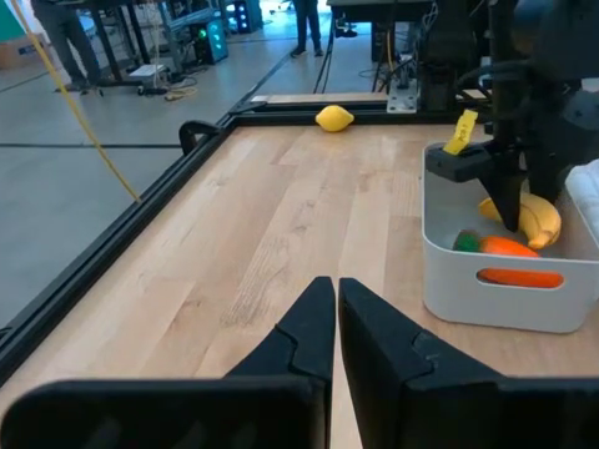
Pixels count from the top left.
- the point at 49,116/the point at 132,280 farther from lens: the point at 49,116
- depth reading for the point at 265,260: 0.443 m
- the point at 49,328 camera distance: 0.384 m
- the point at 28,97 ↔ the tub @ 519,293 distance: 6.155 m
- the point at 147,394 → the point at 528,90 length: 0.379 m
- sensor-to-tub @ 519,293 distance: 0.305 m
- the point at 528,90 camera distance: 0.330 m
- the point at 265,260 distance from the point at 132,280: 0.145 m
